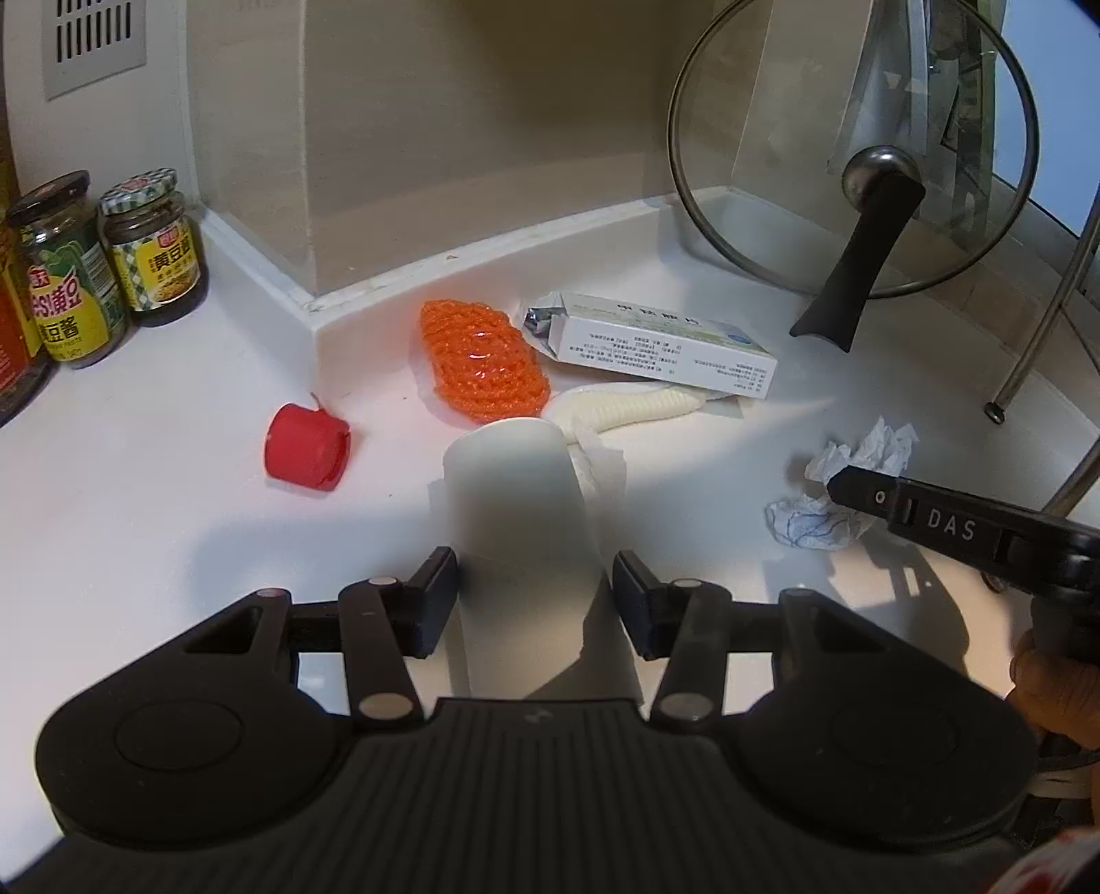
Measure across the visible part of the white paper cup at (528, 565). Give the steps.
Actual span ≈ 4.1 cm
Endpoints: (461, 575), (598, 556)
Span in the image = √((598 − 461)² + (575 − 556)²) = 138 px
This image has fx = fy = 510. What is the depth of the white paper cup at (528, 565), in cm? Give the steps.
Depth = focal length × actual span / span in the image = 510 × 4.1 / 138 = 15.2 cm
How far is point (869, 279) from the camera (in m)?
0.317
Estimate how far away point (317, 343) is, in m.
0.213
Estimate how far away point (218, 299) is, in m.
0.301
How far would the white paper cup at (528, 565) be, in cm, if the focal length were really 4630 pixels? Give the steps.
Depth = focal length × actual span / span in the image = 4630 × 4.1 / 138 = 137.6 cm
